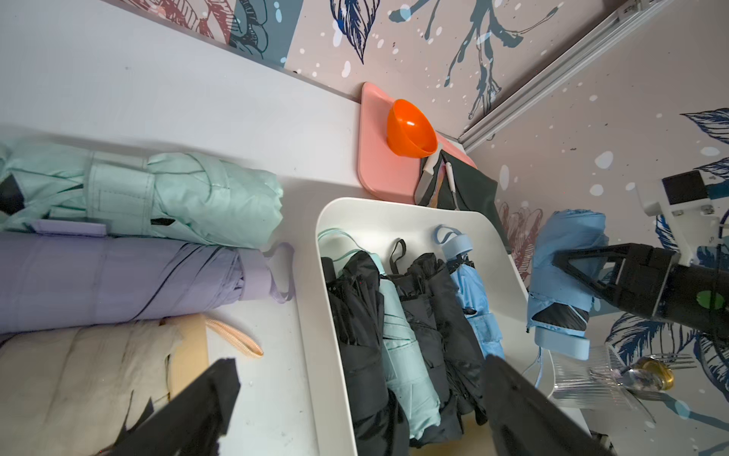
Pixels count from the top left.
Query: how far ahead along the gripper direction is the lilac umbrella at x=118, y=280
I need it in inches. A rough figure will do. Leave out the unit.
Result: 2
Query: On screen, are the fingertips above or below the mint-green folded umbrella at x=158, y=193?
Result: below
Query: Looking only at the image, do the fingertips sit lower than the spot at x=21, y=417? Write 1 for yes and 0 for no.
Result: 0
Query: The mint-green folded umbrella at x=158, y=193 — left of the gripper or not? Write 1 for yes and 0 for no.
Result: 1
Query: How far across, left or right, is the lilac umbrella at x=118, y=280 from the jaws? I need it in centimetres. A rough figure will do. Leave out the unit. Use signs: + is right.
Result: -14
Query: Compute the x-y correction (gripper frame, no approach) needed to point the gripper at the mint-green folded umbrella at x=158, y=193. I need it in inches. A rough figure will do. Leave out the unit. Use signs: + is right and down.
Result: [-6, -1]
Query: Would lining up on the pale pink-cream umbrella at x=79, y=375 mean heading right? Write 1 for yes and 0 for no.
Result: 0
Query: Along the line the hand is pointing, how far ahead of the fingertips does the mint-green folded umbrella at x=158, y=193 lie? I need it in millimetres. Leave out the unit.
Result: 104
